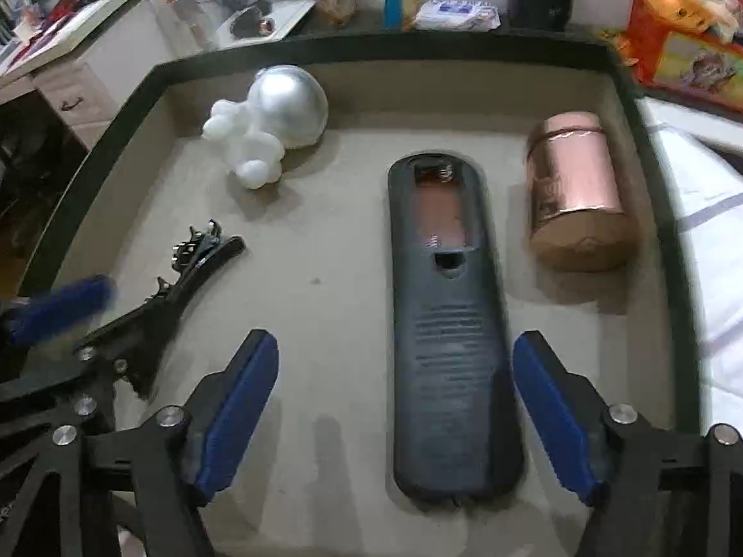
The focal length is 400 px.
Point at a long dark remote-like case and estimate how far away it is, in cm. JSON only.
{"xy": [452, 342], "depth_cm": 13.9}
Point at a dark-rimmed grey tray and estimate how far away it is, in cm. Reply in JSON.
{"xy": [337, 309], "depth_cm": 16.6}
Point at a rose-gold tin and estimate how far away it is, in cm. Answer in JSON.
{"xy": [581, 194], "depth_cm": 13.0}
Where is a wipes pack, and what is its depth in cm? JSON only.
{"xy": [456, 14], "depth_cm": 81.9}
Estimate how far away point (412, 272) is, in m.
0.154
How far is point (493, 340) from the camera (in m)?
0.138
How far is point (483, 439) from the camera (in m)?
0.120
